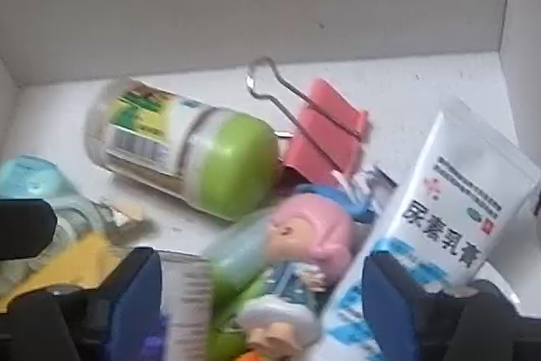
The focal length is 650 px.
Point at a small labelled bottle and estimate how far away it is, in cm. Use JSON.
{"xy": [189, 149], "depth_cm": 25.9}
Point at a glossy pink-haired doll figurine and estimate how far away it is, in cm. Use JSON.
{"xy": [309, 227], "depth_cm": 22.4}
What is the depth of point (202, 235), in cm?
28.0
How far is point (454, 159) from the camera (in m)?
0.22
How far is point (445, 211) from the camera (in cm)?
21.5
